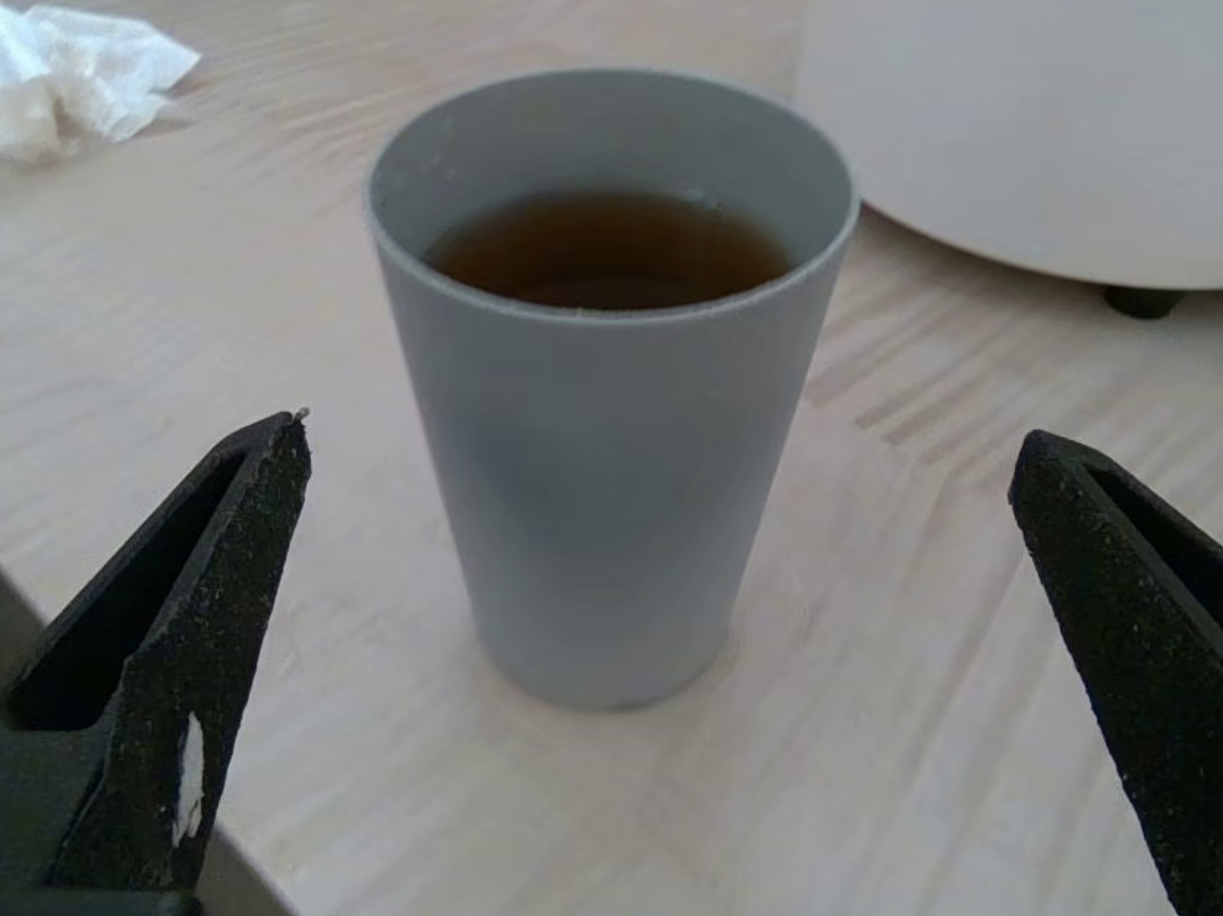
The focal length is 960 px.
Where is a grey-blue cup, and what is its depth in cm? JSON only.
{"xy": [610, 384], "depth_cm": 14.7}
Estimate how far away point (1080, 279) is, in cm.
32.2
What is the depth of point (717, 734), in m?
0.208
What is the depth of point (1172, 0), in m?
0.250
